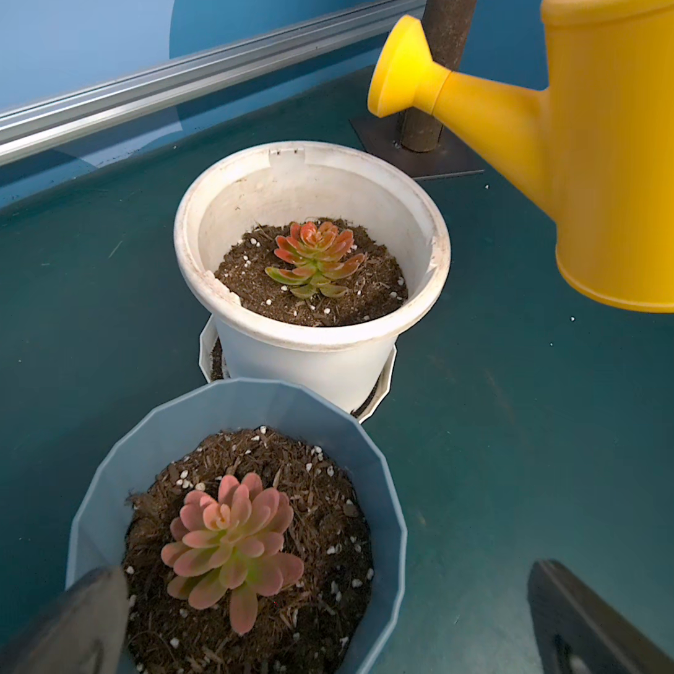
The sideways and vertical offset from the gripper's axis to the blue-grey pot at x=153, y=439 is 8.4 cm left and 4.7 cm down.
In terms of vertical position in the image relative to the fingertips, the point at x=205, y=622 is further down.
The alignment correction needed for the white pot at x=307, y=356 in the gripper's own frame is 1.1 cm left and 2.4 cm down.
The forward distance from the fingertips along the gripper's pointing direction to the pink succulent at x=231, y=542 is 6.5 cm.
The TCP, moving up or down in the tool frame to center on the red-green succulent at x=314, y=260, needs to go 0.2 cm up.
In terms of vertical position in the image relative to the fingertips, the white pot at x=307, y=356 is further up.
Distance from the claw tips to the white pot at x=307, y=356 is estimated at 13.0 cm.
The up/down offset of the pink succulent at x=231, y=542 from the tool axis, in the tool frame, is 7.6 cm down.
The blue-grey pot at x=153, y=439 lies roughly 13.5 cm from the fingertips.
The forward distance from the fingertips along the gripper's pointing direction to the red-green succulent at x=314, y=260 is 20.1 cm.
